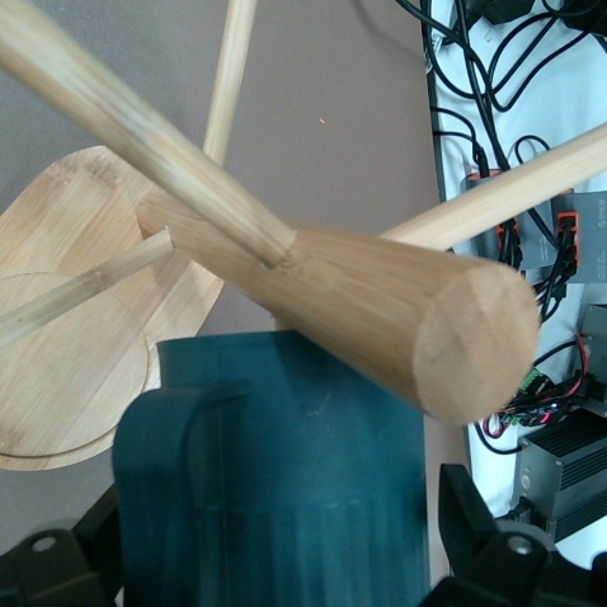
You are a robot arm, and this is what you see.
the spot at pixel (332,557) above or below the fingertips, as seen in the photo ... Below.
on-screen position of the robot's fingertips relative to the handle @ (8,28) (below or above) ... Below.
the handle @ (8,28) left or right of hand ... Left.
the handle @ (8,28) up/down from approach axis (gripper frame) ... 11 cm up.
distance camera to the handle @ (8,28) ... 7 cm.
